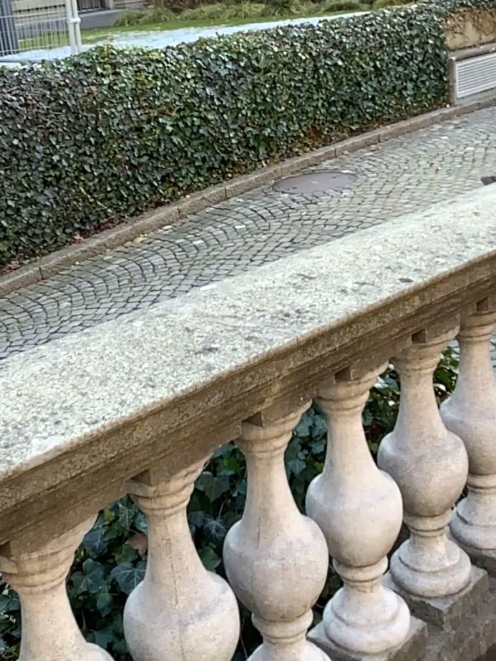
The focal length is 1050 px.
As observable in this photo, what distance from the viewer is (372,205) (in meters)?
2.44

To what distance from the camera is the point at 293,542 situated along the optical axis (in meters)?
1.96

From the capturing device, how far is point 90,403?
4.68 feet

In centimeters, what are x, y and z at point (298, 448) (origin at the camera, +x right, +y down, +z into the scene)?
(13, 29, 264)

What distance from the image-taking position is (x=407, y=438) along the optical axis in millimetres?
2281

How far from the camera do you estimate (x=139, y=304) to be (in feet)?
5.93

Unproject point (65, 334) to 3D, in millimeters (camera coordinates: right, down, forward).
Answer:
(-294, 6, 1687)

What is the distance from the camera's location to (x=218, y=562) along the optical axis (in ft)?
7.76

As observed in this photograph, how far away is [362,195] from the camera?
8.43ft

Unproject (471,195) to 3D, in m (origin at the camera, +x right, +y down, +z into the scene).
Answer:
(0.53, -0.32, 2.47)

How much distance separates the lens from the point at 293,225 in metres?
2.30

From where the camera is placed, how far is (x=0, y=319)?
1.81 meters
